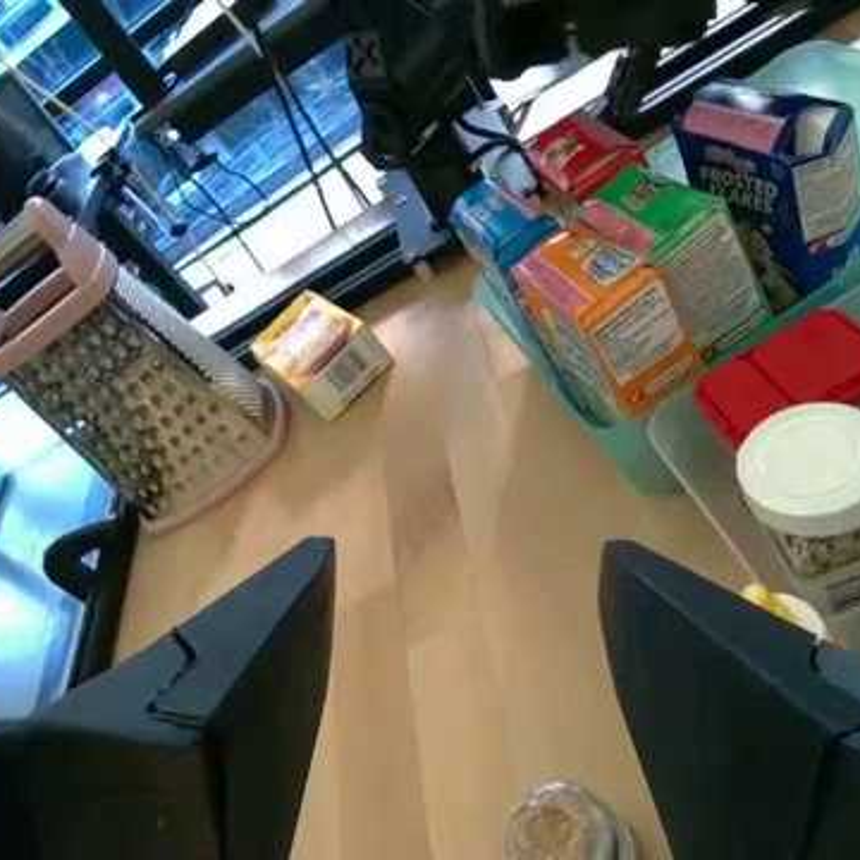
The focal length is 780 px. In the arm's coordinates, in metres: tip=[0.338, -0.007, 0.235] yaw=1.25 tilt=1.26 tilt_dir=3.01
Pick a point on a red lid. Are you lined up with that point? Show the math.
Red lid: at (825, 361)
Where the gripper would land if lowered vertically: below the picture
Offset right in the picture: about 0.089 m
Offset up in the picture: about 0.171 m
Picture right, in the arm's axes = (cos(yaw), sin(yaw)) = (cos(1.25), sin(1.25)) = (0.315, 0.949)
Picture up, in the arm's axes = (-sin(yaw), cos(yaw)) = (-0.949, 0.315)
Move = offset right * picture right + offset up * picture up = 0.089 * (0.315, 0.949) + 0.171 * (-0.949, 0.315) = (-0.134, 0.138) m
Target = tip + move = (0.338, -0.007) + (-0.134, 0.138) = (0.204, 0.131) m
Distance to move = sqrt((-0.134)^2 + 0.138^2) = 0.192 m
Lined up (within 0.02 m)? 0.192 >= 0.02, so no
